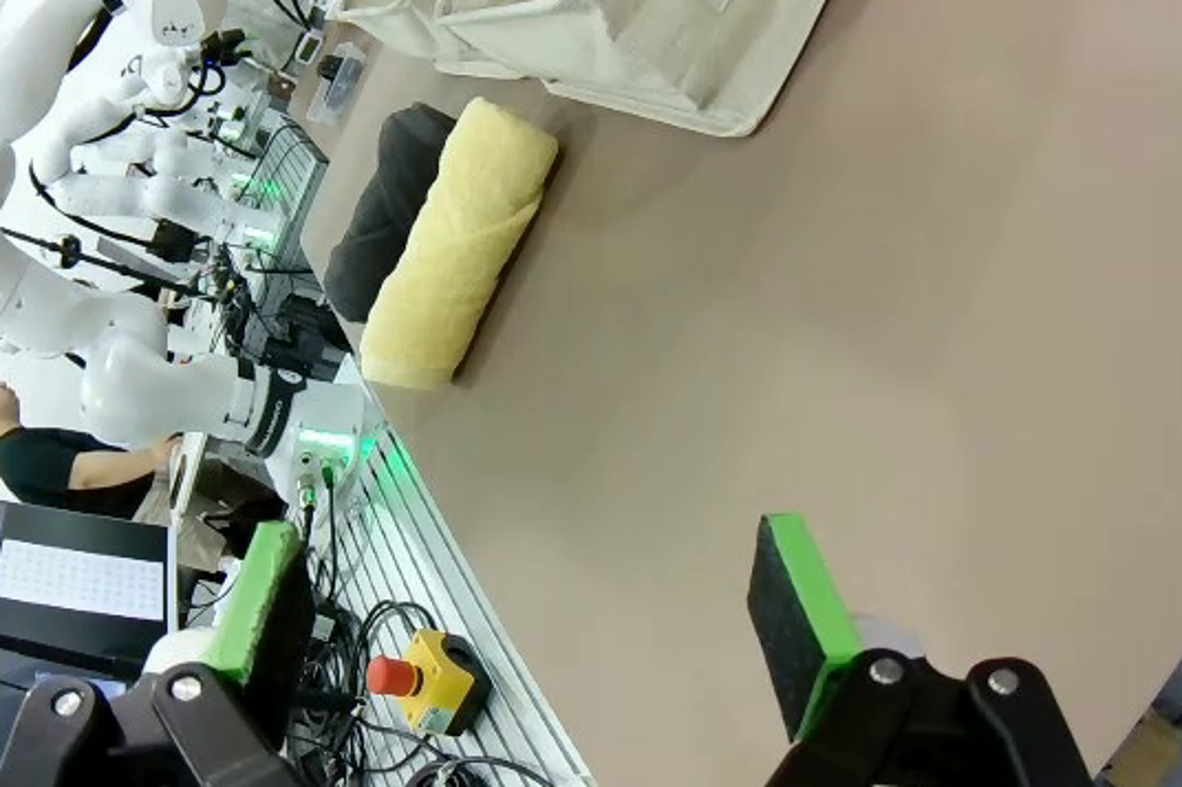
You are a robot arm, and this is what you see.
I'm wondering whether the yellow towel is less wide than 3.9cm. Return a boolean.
False
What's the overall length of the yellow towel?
21.1cm.
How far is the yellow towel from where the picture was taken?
55.4cm.
